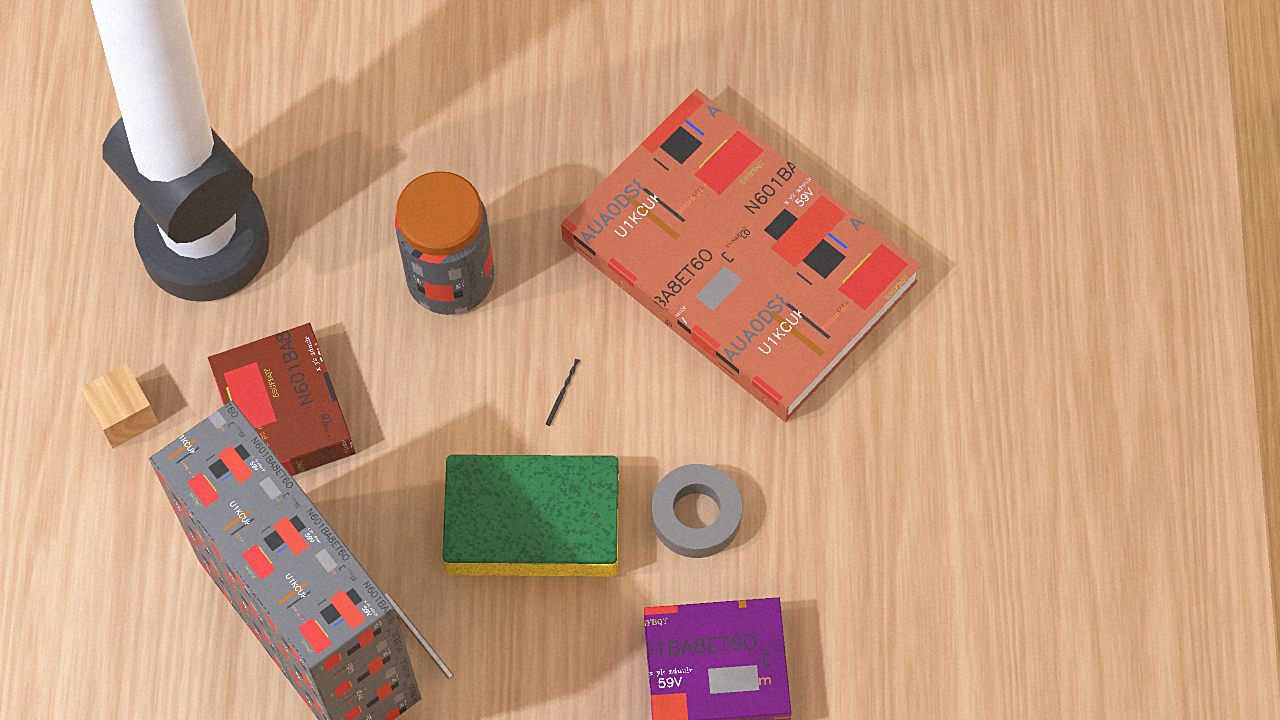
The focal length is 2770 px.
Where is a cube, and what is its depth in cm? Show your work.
Pixel: (119, 405)
Opposite edges: (103, 375), (135, 435)
Size in the image = √((135 − 103)² + (435 − 375)²) = 68 px
Physical size ≈ 4.6 cm
Distance = focal length × physical size ÷ size in the image = 2770 × 4.6 ÷ 68 = 187.4 cm
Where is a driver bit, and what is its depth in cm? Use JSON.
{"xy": [420, 638], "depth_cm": 182.7}
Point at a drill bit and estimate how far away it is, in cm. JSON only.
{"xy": [561, 394], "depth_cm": 189.5}
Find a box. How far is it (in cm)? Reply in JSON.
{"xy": [287, 571], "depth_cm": 164.1}
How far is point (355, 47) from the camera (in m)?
2.003
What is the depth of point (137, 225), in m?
1.912
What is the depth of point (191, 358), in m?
1.910
